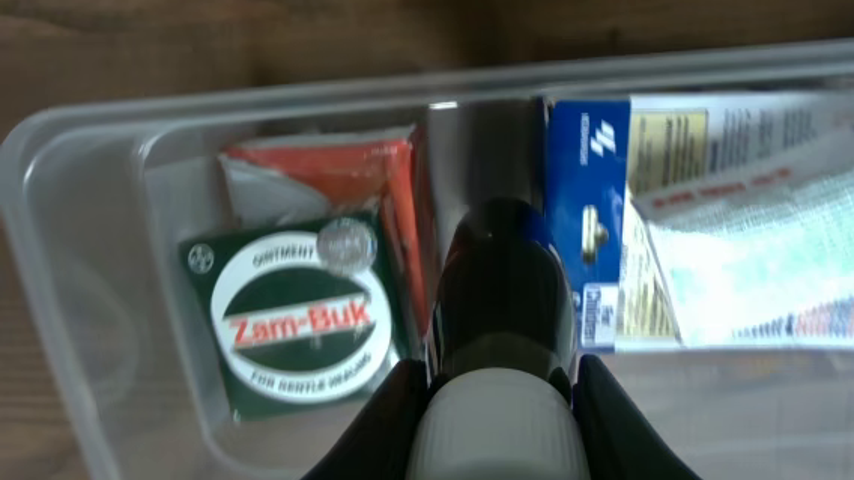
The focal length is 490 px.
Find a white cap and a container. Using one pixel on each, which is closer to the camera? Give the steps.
White cap: pixel (499, 434), depth ≈ 6.8 cm
Container: pixel (787, 414), depth ≈ 23.7 cm
Compare the depths: 6.8 < 23.7
Answer: white cap
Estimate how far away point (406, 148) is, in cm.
16.7
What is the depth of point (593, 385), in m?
0.079
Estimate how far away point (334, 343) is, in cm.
15.2
